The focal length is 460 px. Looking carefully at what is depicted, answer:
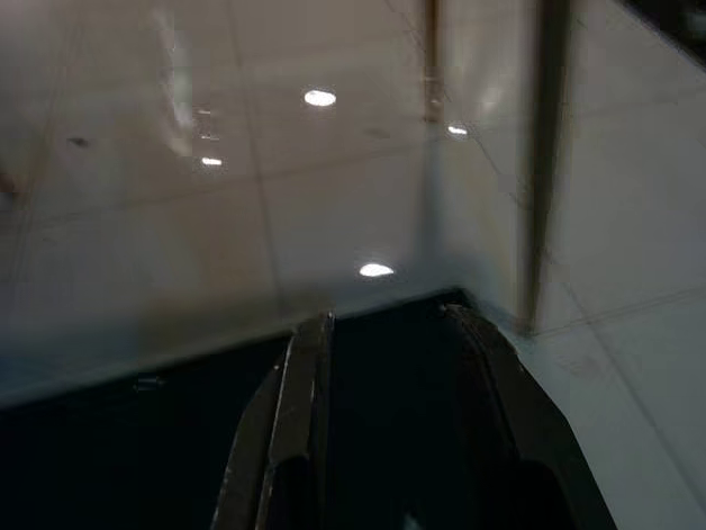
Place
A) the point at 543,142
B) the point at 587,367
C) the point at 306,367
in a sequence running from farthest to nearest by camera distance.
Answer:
1. the point at 587,367
2. the point at 543,142
3. the point at 306,367

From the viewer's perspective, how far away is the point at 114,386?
84.4cm

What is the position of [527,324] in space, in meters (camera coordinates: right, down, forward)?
(0.328, 0.111, 0.859)

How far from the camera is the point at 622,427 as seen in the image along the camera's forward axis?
77.6 centimetres

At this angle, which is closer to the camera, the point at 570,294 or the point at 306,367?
the point at 306,367

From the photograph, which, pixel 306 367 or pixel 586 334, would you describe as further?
pixel 586 334

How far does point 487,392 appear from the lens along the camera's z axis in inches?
3.19

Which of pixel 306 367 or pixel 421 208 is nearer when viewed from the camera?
pixel 306 367

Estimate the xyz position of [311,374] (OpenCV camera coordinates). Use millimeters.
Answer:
(-7, 19, 82)

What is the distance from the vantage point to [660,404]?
0.792 meters

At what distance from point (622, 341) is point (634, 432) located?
163 mm

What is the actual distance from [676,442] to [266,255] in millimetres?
817

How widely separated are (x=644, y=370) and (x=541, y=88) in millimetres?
578

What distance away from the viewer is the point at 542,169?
0.603 m

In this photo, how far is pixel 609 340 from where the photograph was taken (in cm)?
85.3

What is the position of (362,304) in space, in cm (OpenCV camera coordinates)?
(2.0, 7.7, 90.5)

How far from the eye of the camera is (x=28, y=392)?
85.3cm

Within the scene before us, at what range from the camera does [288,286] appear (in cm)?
94.2

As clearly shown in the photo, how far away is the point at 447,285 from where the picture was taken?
0.921m

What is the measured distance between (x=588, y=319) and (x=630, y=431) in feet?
0.674

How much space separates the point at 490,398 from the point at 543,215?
2.093 ft

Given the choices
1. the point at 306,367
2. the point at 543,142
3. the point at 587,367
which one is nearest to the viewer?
the point at 306,367
